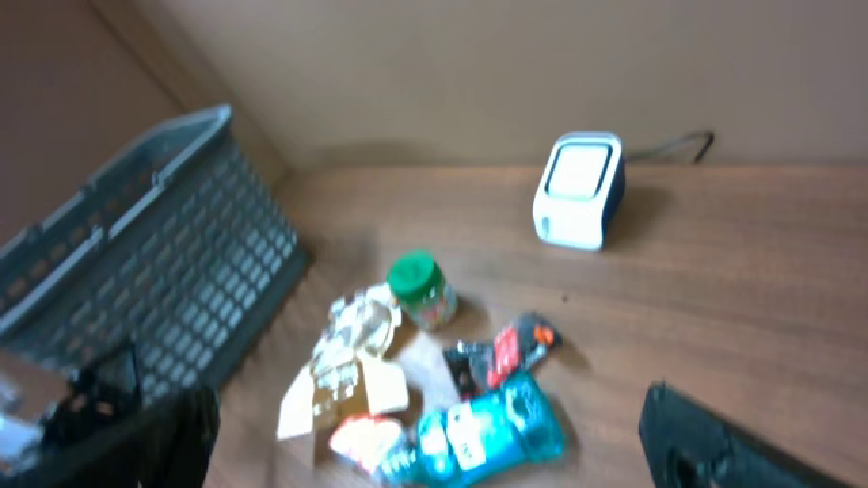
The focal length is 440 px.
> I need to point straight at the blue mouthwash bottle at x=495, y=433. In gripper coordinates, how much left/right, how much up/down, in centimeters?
Right: 6.0 cm, then down: 25.8 cm.
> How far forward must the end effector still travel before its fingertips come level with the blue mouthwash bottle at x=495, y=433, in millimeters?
225 mm.
